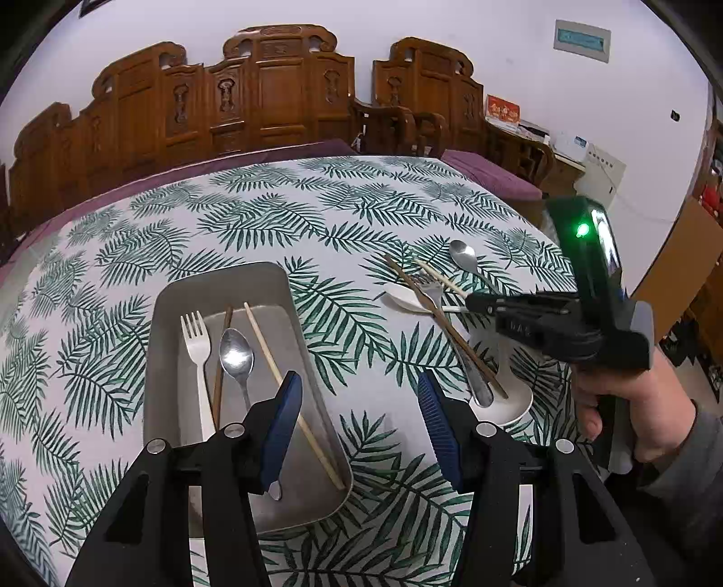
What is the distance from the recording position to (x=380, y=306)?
288 mm

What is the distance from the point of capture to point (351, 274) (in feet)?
1.05

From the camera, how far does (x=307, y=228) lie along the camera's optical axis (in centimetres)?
38.2

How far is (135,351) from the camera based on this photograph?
0.21m

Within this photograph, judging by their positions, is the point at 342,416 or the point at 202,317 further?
the point at 202,317

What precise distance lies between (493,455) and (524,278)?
1.190 feet

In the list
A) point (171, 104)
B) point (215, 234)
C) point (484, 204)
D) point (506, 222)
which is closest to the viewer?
point (215, 234)

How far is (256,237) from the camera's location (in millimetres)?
359

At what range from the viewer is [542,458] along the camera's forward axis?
6.4 centimetres

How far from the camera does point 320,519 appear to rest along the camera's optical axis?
14.4cm

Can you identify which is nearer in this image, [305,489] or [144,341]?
[305,489]

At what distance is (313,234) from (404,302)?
176 millimetres

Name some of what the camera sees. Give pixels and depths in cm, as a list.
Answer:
- white fork (194,342): 22.1 cm
- light chopstick (309,434): 18.8 cm
- dark chopstick (218,391): 19.9 cm
- grey metal tray (217,279): 23.1 cm

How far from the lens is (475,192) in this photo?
570mm

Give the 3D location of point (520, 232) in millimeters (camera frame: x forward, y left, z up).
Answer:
(461, -309, 145)

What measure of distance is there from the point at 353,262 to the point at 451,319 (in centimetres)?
13.6

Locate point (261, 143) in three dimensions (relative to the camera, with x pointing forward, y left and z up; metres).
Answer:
(1.033, 0.448, 0.737)

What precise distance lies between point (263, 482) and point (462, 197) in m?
0.60
